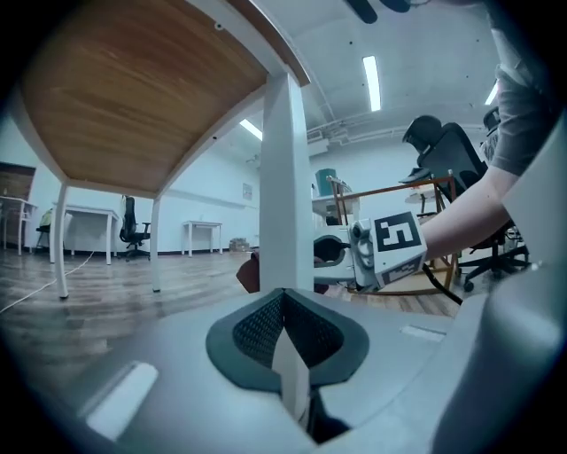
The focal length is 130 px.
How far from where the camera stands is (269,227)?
0.151 m

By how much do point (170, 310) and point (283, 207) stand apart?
2.724 ft

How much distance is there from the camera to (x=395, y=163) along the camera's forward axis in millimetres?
2584

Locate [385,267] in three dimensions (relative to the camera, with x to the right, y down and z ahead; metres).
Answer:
(0.116, 0.048, 0.125)

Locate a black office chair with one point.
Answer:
(450, 155)

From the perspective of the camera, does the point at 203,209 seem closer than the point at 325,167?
Yes

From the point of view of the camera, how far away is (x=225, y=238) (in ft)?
11.753

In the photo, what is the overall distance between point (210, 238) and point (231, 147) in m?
2.642

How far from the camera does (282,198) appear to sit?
14.5cm

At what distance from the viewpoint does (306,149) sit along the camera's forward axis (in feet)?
0.548

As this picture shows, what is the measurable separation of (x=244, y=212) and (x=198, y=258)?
2252mm

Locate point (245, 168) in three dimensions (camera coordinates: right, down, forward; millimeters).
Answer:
(-1242, -1928, 4252)

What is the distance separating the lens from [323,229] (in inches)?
9.08

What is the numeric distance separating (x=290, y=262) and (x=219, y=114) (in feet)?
1.343

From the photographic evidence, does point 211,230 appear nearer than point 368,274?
No

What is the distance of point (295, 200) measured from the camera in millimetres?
137

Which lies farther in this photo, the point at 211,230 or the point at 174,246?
the point at 211,230

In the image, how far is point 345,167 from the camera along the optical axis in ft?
10.822
